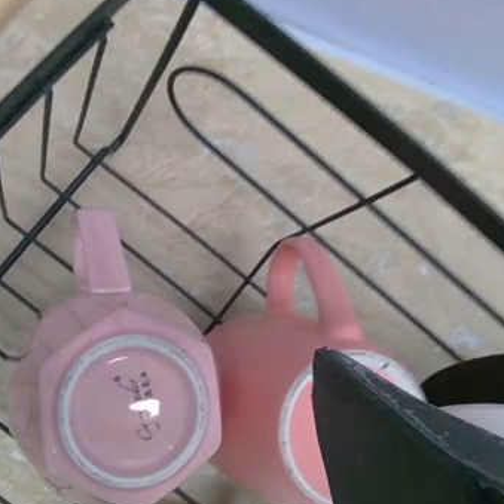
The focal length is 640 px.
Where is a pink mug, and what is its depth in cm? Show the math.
Location: (113, 403)
Opposite edges: (13, 433), (178, 311)
Size in the image = √((178 − 13)² + (433 − 311)²) = 205 px
True size ≈ 6.9 cm
Depth = focal length × true size / size in the image = 640 × 6.9 / 205 = 21.5 cm
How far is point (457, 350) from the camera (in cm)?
37.9
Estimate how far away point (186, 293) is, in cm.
34.7
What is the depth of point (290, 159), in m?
0.37
